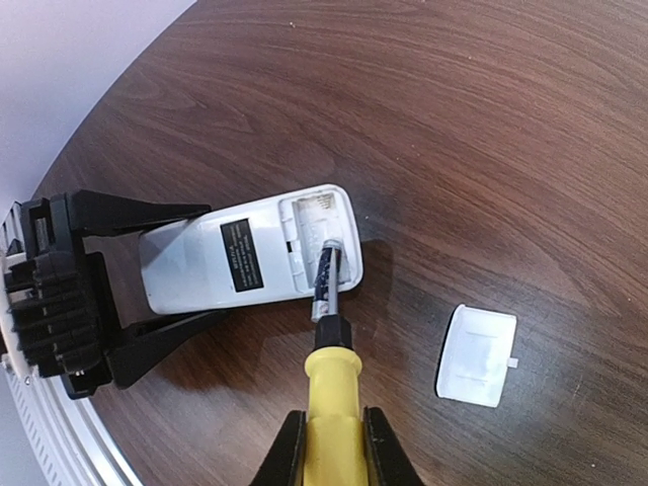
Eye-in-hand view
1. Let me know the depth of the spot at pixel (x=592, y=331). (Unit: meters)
About 0.143 m.
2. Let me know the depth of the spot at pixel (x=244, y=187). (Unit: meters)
About 0.248 m.
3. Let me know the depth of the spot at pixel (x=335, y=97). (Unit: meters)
About 0.256 m.
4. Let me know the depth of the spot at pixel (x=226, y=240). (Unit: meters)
About 0.176 m.
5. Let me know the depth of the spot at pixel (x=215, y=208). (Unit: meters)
About 0.250 m.
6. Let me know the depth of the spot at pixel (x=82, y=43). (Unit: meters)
About 0.375 m.
